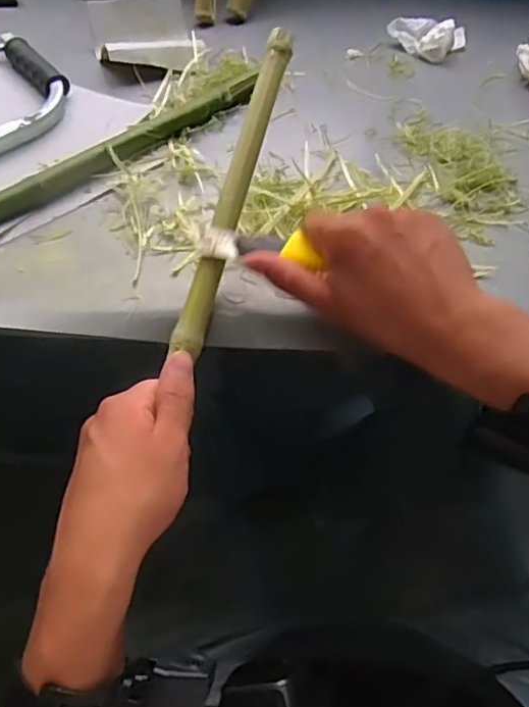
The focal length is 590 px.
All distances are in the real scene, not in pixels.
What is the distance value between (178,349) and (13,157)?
0.930ft

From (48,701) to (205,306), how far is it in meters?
0.239

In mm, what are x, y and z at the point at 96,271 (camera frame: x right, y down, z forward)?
(-124, -60, 433)

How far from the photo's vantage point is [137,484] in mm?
324

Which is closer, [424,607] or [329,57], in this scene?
[424,607]

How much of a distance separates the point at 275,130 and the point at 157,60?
149 millimetres

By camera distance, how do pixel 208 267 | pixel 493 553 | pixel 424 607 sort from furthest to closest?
pixel 493 553 → pixel 424 607 → pixel 208 267

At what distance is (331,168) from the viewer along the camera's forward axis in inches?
21.66

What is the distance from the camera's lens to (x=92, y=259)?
17.48 inches

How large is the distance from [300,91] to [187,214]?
245 millimetres

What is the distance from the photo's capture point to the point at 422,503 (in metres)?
0.651

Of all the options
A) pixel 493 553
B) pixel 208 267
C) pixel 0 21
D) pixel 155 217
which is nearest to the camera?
pixel 208 267

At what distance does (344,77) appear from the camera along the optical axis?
65.7cm

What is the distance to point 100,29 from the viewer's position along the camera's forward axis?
2.192ft

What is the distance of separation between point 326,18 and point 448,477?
576 mm

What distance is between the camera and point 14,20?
0.685 meters

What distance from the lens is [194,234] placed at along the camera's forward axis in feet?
1.536

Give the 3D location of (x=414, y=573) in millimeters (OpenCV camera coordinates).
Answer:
(146, 214, 579)

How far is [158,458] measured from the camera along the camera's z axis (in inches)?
13.25

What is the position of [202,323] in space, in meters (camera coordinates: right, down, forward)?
(-0.042, -0.020, 0.397)

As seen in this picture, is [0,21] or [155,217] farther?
[0,21]

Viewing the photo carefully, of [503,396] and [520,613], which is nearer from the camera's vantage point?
[503,396]

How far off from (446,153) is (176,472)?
1.348 feet
